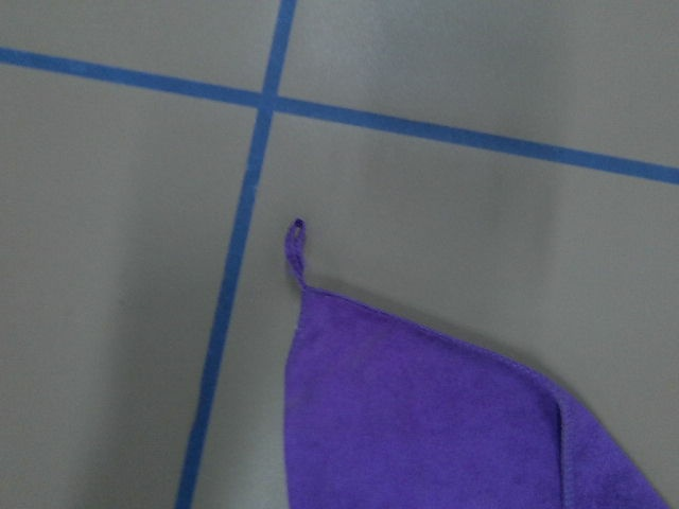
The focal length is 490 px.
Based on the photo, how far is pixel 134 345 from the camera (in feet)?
0.978

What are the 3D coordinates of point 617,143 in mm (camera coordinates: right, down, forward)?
(170, -67, 300)

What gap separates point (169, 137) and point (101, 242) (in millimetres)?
77

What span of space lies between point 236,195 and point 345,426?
0.509ft

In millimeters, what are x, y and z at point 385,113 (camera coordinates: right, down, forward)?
(28, -85, 301)

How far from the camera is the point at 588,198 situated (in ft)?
0.981

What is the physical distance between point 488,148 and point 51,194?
270mm

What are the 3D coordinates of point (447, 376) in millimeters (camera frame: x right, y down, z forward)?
(64, 75, 296)

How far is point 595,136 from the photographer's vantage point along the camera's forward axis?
300 millimetres

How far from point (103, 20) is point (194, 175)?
0.373 feet

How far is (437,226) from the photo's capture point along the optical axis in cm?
29.9

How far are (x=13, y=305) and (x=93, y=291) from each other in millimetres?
51

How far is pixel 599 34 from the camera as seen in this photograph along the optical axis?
0.991ft

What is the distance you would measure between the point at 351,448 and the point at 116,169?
0.730ft

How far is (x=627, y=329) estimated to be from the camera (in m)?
0.296

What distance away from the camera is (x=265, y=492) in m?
0.295

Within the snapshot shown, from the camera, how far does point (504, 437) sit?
0.965 feet

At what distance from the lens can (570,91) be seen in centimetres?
30.1
